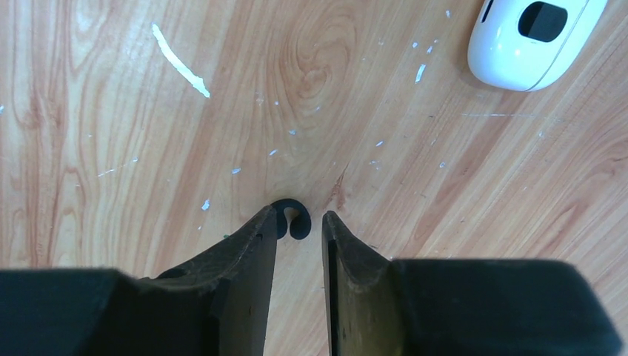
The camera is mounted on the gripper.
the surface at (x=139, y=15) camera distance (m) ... 0.122
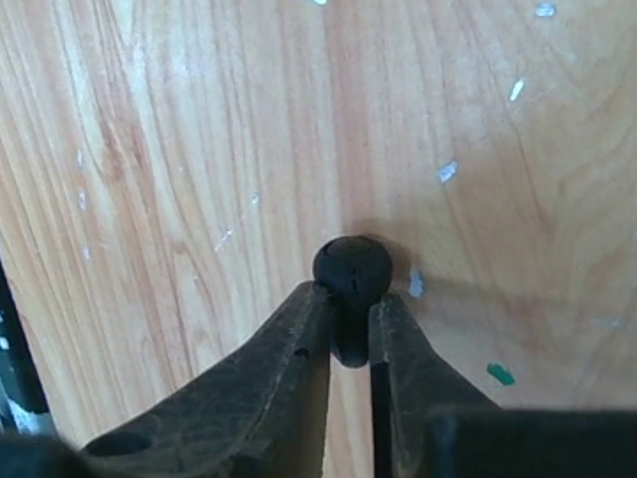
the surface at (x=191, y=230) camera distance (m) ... 0.184
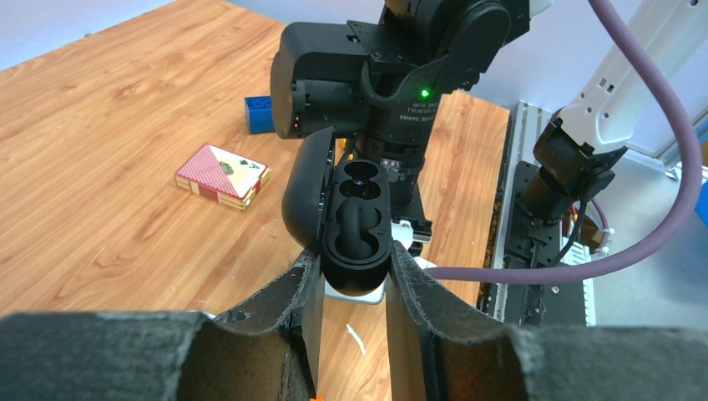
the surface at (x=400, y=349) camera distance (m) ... 0.092
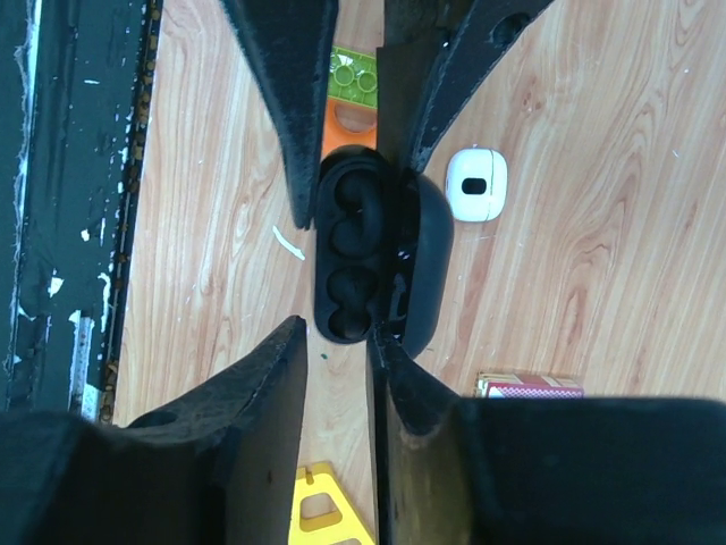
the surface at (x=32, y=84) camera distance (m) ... 0.314
